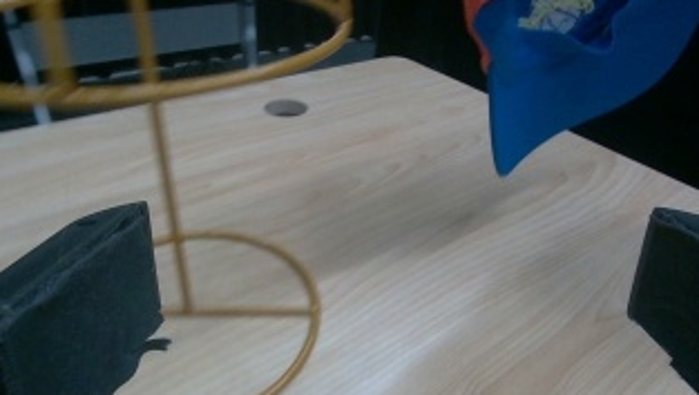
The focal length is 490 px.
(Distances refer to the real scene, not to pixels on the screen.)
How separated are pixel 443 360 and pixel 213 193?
23.7 cm

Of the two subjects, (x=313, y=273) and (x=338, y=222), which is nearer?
(x=313, y=273)

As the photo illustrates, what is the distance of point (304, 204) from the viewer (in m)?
0.409

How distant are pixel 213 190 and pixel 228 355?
0.575 feet

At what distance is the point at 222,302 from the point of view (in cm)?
31.1

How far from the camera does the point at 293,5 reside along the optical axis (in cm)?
240.4

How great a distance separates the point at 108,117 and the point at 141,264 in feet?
1.642

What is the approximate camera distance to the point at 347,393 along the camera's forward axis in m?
0.263

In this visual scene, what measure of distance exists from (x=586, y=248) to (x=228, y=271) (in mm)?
275

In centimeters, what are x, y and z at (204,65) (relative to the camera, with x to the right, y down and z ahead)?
(-65.6, -59.3, 219.0)

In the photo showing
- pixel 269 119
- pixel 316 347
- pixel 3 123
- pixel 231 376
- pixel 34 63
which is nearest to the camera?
pixel 231 376

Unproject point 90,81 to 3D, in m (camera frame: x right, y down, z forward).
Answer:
(-1.070, -0.478, 1.995)

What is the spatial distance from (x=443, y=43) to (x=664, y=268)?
1636mm

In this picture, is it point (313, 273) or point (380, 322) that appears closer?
point (380, 322)

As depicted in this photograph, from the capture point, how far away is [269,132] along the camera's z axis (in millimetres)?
513

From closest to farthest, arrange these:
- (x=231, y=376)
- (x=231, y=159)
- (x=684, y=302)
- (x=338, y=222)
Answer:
(x=684, y=302) → (x=231, y=376) → (x=338, y=222) → (x=231, y=159)

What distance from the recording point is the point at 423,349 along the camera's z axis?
29.1 cm

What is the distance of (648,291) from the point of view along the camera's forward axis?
0.287 feet

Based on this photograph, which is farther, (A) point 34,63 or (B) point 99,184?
(A) point 34,63

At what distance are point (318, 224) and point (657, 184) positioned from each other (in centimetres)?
34.3

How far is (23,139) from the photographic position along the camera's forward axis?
18.47 inches

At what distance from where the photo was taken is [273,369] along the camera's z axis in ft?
0.892

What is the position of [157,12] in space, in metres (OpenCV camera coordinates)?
(-0.661, -0.637, 1.668)
